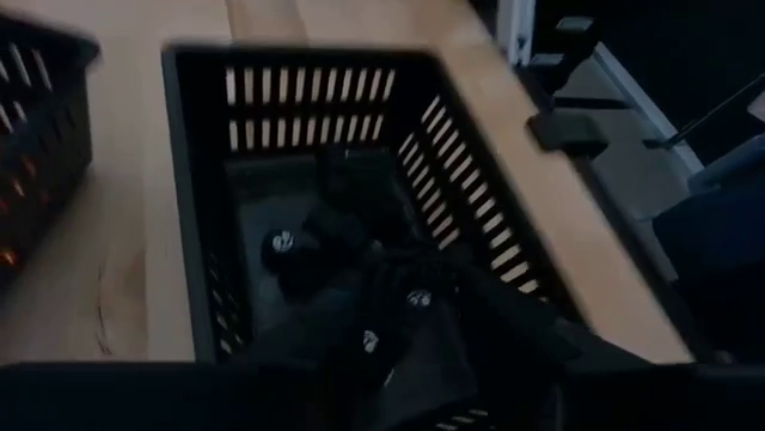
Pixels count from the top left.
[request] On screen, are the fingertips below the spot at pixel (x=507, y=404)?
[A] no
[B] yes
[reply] A
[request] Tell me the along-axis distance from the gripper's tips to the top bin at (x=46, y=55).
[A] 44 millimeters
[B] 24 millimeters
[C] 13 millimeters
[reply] A
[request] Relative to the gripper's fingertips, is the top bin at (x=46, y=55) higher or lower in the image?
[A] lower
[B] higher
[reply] B
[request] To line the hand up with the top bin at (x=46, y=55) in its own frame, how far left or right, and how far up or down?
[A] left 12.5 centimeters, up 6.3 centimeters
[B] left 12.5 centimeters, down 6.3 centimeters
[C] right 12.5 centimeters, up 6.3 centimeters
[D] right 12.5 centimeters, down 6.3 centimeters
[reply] A
